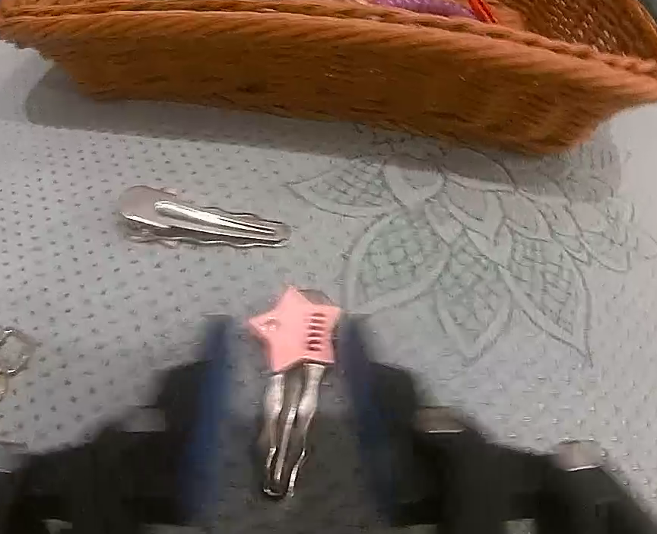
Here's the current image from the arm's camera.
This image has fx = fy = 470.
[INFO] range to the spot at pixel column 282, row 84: 165 mm
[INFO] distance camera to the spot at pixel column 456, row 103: 159 mm
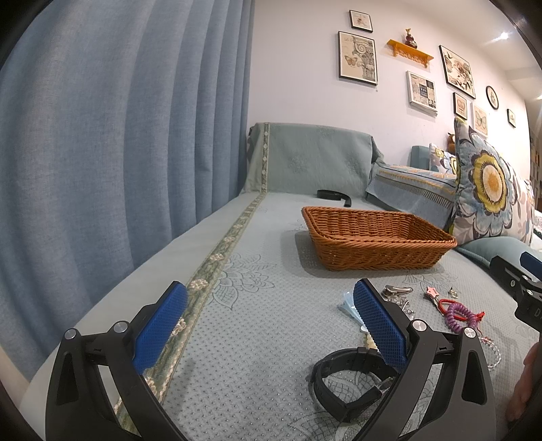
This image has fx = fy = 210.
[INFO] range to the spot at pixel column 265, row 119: 1324 mm
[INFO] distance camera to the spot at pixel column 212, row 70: 628 mm
